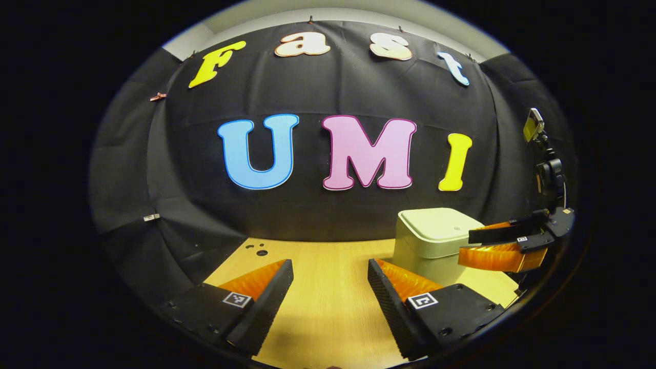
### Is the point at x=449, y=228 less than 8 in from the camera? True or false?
false

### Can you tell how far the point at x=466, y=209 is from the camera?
approx. 631 mm

